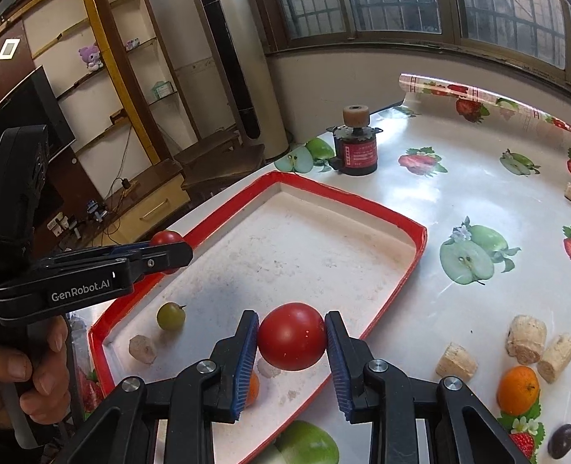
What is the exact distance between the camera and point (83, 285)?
9.0 centimetres

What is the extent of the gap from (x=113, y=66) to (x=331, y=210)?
1.935 m

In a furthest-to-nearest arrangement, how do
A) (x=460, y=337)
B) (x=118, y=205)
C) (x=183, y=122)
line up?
(x=183, y=122), (x=118, y=205), (x=460, y=337)

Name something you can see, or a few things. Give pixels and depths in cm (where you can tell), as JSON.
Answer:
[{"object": "fruit-print tablecloth", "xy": [470, 182], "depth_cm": 27.2}, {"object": "small black motor", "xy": [358, 149], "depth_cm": 30.4}, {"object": "green grape", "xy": [171, 316], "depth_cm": 20.4}, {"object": "orange fruit", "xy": [518, 390]}, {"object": "dark plum", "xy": [563, 441]}]

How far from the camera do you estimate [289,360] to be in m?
0.098

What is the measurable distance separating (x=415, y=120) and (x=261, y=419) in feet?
1.735

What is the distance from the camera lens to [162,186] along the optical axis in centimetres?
155.2

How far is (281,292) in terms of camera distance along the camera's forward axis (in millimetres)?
221

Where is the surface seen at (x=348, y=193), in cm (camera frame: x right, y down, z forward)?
(6.3, -3.9, 25.2)

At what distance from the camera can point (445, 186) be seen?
27.8 cm

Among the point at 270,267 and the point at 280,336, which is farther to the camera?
the point at 270,267

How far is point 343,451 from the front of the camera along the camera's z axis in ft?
0.386

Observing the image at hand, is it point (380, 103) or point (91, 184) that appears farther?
point (91, 184)

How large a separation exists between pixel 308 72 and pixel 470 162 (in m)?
1.633

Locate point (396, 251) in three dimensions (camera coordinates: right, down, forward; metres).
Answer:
(0.104, 0.017, 0.224)

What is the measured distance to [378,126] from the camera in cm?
42.3

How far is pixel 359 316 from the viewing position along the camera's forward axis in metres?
0.188

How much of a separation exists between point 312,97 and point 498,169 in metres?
1.687
